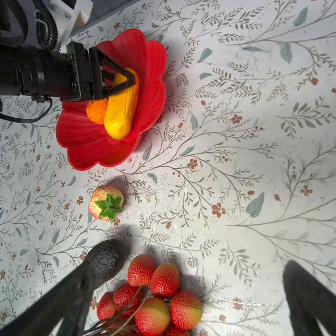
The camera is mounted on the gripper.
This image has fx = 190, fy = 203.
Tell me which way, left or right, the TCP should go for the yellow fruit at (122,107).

left

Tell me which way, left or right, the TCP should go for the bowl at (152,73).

left

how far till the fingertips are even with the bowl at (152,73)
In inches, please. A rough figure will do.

13 inches

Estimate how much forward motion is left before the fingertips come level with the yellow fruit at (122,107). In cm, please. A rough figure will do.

27 centimeters

